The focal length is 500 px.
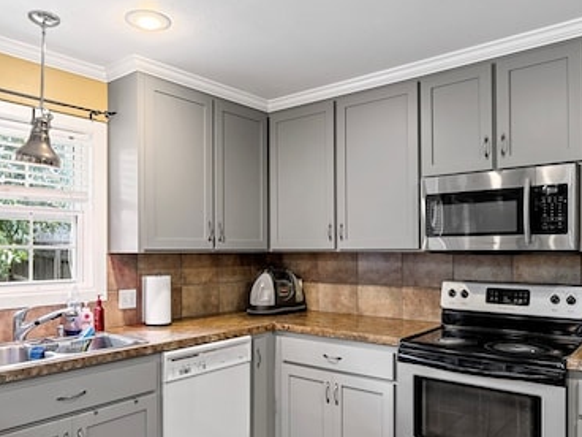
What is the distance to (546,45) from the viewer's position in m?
2.42

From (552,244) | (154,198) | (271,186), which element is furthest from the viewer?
(271,186)

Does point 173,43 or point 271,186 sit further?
point 271,186

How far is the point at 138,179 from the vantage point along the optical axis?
2.76 m

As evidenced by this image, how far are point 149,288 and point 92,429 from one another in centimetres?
91

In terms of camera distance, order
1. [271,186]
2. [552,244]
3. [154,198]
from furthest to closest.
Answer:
[271,186]
[154,198]
[552,244]

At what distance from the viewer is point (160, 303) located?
113 inches

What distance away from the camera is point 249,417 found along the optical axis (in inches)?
112

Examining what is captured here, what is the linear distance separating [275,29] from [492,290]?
178 centimetres

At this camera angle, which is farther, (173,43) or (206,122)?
(206,122)

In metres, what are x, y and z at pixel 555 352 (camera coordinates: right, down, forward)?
(1.18, 0.60, 2.20)

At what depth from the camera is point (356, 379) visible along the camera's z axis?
2.64 m

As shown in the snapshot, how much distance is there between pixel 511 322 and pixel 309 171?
1520 millimetres

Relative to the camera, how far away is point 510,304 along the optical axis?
2.67 meters

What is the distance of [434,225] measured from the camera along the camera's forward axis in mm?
2688

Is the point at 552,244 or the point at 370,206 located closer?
the point at 552,244

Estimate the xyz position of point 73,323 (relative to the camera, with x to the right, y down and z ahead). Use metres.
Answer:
(-1.16, 0.56, 2.61)

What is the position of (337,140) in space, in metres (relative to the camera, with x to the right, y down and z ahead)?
(0.29, -0.49, 3.18)

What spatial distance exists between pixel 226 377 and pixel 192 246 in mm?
807

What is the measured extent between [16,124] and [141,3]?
985mm

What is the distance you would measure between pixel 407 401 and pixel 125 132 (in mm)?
2089

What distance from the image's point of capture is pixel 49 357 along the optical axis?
2297 millimetres

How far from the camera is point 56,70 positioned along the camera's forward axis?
8.95ft
